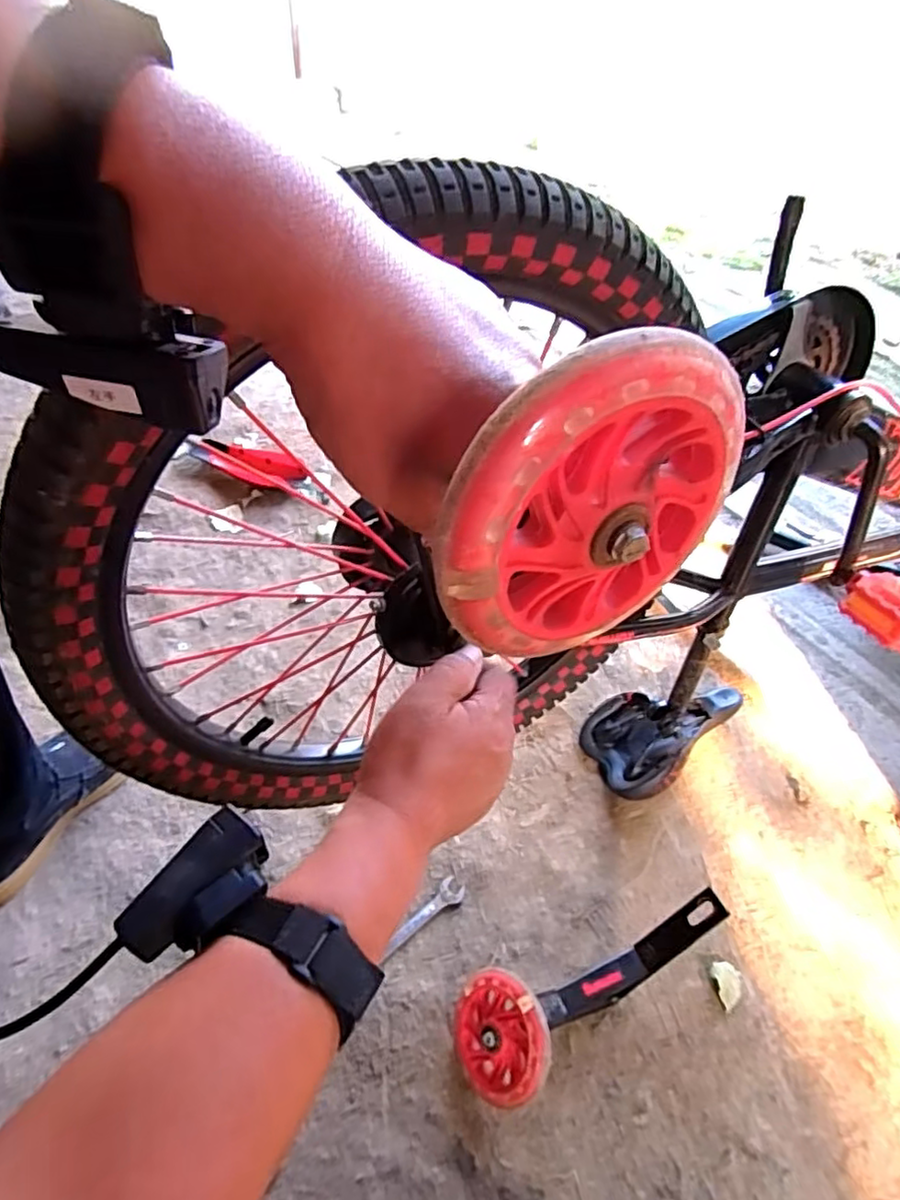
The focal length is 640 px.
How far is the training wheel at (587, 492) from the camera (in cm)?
19.2
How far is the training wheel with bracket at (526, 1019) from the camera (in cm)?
64.6
